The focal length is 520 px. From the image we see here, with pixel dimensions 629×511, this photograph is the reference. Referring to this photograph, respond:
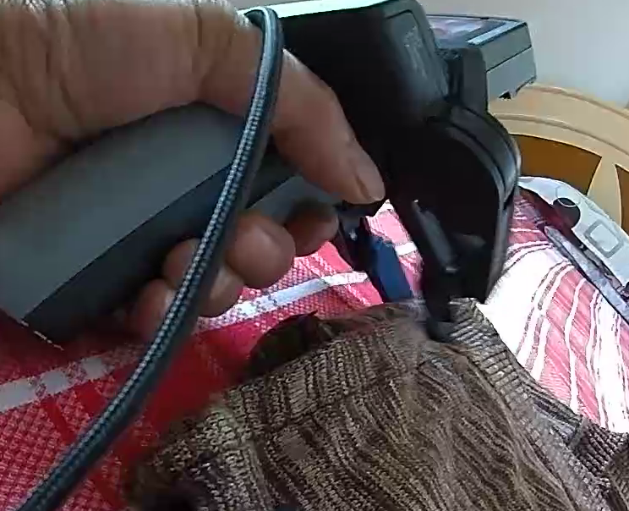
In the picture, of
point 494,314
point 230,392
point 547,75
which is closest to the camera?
point 230,392

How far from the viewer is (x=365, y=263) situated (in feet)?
0.83

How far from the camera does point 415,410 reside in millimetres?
177

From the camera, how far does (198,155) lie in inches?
4.64

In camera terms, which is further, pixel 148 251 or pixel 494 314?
pixel 494 314

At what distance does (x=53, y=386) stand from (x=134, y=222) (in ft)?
0.16

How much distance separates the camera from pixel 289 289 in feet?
0.77

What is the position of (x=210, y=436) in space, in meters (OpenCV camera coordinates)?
(-0.024, 0.042, 0.115)

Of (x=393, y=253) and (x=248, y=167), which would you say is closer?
(x=248, y=167)

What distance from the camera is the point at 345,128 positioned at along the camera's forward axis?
0.440 ft

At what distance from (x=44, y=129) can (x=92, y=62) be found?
0.02 m

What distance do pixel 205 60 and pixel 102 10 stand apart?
0.089 feet

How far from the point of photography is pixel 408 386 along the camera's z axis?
184 millimetres

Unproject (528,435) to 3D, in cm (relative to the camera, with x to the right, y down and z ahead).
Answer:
(10.6, 8.0, 22.6)

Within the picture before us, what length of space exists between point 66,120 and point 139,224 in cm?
3.1

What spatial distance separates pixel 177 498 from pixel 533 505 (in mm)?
148

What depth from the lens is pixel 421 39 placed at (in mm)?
132

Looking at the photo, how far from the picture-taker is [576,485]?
23.1 cm

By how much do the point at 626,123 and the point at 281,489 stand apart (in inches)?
69.41

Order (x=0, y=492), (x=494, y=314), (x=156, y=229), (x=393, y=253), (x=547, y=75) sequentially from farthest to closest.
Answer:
(x=547, y=75) > (x=494, y=314) > (x=393, y=253) > (x=156, y=229) > (x=0, y=492)

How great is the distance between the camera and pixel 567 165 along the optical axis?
5.125 ft

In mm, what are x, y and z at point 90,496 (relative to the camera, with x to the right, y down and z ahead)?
(-50, 53, 99)

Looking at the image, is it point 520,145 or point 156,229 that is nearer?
point 156,229
